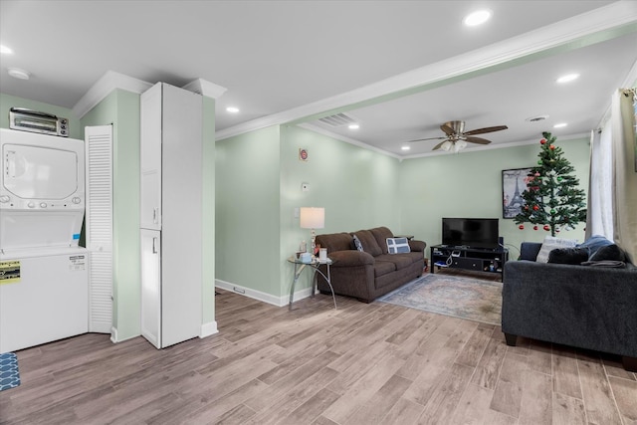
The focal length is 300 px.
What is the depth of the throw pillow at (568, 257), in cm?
273.0
